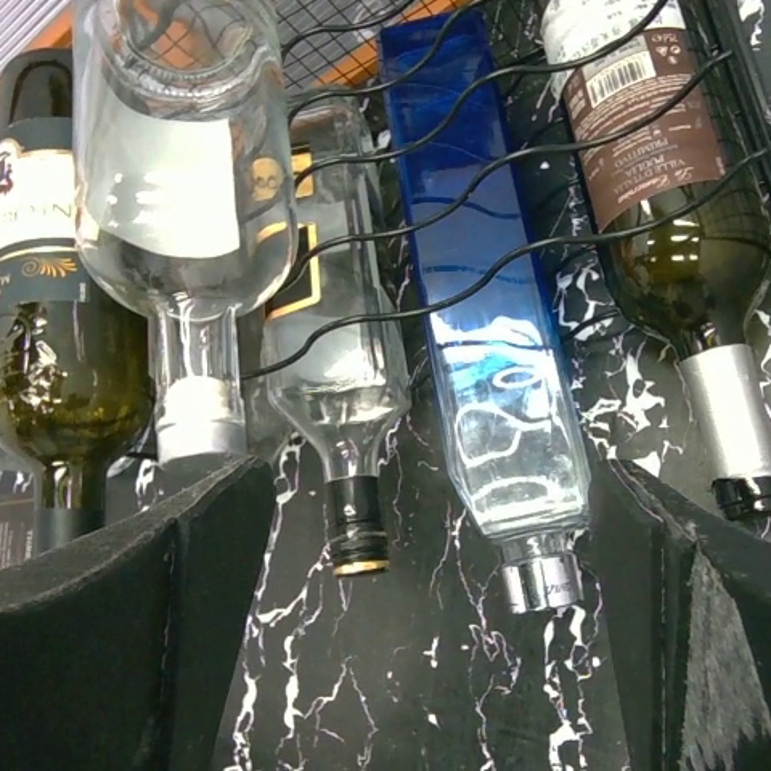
Prompt: If the wine bottle at (341, 389) were slid straight toward the silver cap at (540, 579), would it move left or right across the image?
Response: Right.

Prompt: If a pointer landed on the wine bottle at (341, 389) when it was meant for the silver cap at (540, 579), which direction would correct it, left or right?
Response: Right.

Prompt: If the image were displayed upside down on a monitor, which of the silver cap at (540, 579) or the wine bottle at (341, 389) would a viewer see further down the screen?
Response: The wine bottle.

